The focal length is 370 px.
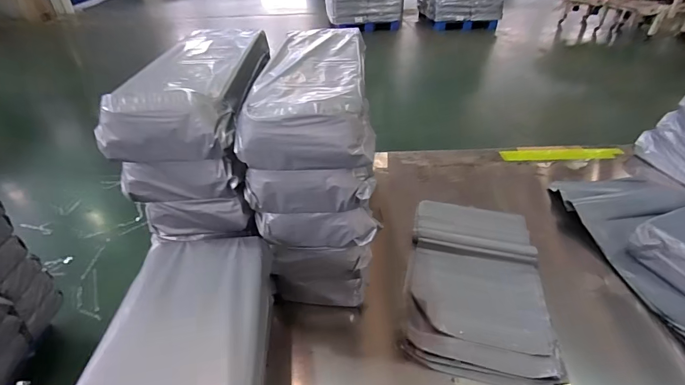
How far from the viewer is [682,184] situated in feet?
4.533

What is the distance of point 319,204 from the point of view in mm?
720

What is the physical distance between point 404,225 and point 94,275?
1913mm

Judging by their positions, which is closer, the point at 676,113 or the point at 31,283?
the point at 676,113

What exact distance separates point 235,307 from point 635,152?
1716mm

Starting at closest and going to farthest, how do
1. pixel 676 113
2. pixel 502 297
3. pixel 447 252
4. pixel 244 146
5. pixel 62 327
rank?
1. pixel 244 146
2. pixel 502 297
3. pixel 447 252
4. pixel 676 113
5. pixel 62 327

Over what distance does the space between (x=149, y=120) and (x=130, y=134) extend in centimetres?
4.6

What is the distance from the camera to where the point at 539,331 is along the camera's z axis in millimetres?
865

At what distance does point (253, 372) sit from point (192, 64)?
2.150 feet

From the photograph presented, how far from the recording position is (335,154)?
623mm

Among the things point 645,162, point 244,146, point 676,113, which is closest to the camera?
point 244,146

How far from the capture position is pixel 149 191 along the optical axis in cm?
75.0

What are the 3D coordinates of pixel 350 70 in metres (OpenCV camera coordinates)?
(0.017, -0.259, 0.780)

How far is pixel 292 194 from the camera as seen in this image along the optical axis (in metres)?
0.705

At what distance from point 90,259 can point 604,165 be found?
8.869ft

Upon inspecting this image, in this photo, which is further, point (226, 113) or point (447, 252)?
point (447, 252)

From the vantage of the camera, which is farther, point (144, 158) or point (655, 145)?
point (655, 145)

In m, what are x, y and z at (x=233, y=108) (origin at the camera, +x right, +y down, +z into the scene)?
(-0.214, -0.165, 0.724)

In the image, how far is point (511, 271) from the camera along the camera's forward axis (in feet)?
3.147

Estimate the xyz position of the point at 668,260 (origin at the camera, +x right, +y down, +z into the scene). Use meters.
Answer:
(0.863, 0.179, 0.964)

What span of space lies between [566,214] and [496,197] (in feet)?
0.767

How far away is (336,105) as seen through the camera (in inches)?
23.80

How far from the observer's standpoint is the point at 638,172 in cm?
152.7
